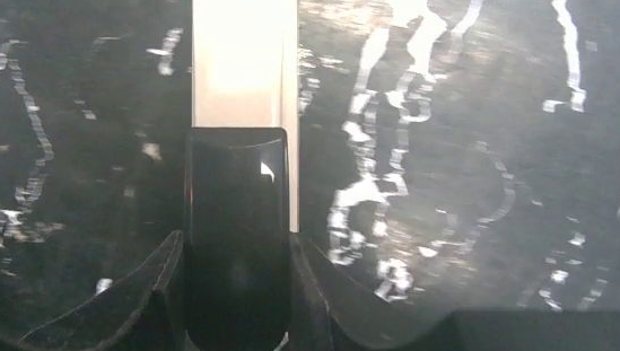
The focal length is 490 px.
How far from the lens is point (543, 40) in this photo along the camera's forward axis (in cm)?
16.3

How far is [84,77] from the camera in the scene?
0.532ft

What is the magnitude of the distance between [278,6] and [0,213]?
0.132m

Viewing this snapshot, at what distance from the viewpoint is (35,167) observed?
0.168 m

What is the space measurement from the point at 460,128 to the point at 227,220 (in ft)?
0.284

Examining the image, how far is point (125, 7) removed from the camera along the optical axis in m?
0.159

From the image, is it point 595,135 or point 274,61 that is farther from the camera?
point 595,135

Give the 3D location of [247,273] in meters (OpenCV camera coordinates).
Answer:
(-0.016, 0.025, 0.125)

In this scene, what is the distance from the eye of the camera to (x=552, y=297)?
17.9 cm

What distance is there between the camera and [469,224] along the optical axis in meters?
0.173

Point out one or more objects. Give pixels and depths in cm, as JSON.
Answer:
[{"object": "silver-white bar", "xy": [243, 23], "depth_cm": 12.0}]

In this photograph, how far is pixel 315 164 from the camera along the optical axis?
169 millimetres

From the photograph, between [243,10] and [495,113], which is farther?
[495,113]

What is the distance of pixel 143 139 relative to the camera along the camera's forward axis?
166 millimetres

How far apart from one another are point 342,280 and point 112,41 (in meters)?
0.116

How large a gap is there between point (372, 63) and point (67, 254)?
0.129 metres

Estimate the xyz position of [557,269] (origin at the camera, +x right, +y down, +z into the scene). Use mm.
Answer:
(83, 32, 177)
